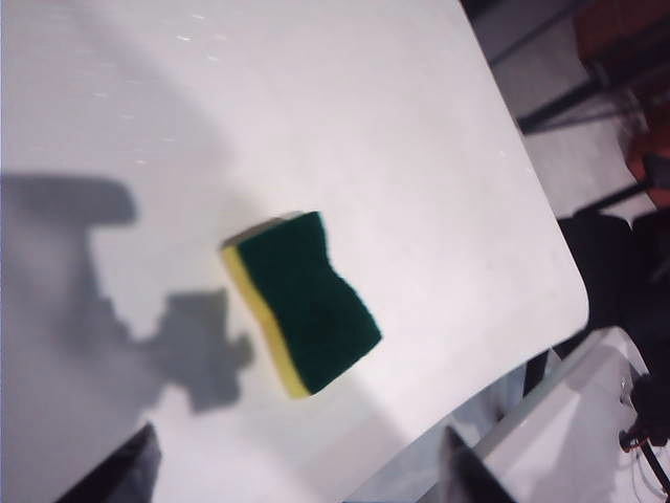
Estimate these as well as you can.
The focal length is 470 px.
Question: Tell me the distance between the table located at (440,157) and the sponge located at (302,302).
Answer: It's about 0.23 m.

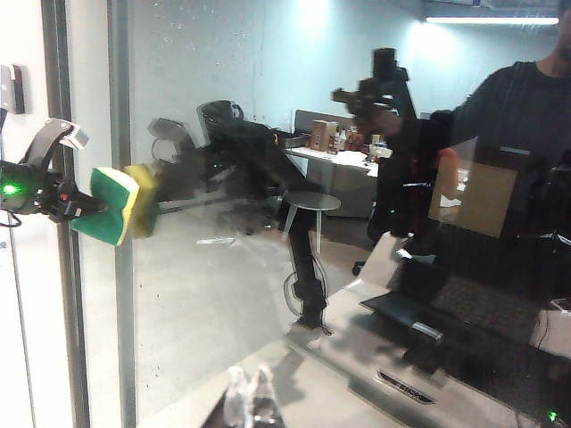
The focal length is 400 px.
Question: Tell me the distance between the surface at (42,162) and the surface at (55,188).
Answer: It's about 0.04 m.

